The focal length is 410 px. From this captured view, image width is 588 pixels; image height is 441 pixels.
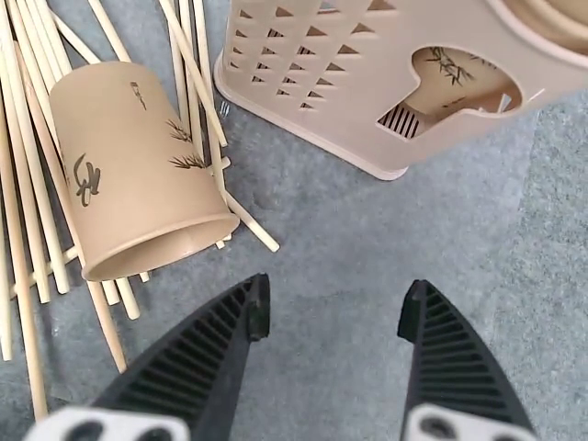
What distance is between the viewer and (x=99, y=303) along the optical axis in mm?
218

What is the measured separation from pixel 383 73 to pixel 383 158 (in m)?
0.082

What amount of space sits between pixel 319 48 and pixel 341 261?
0.431ft

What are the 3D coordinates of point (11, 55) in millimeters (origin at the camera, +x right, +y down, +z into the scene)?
(-160, -91, 227)

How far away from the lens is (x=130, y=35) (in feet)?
0.813

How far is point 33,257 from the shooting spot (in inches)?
8.29

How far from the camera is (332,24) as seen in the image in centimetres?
16.2

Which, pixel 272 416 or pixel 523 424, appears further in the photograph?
pixel 272 416

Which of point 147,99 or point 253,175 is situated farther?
point 253,175

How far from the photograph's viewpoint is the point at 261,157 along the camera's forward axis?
0.845ft

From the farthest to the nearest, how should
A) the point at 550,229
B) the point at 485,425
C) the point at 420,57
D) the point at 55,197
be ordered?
the point at 550,229
the point at 55,197
the point at 420,57
the point at 485,425

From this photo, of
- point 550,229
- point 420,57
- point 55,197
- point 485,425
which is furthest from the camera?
point 550,229

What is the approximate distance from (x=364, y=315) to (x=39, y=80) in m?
0.232

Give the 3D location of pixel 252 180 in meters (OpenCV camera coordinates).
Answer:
(-0.031, -0.025, 0.255)

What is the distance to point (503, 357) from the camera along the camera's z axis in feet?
0.921

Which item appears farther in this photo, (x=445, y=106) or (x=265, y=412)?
(x=265, y=412)

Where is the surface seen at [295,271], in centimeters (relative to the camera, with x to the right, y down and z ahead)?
(-0.4, 3.1, 25.5)

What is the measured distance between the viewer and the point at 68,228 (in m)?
0.223

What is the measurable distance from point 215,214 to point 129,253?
0.056 m

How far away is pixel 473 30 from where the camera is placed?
0.458 ft

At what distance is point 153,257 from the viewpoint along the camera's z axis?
0.221 metres

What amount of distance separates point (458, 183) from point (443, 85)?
0.410ft

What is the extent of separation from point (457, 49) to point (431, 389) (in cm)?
12.2
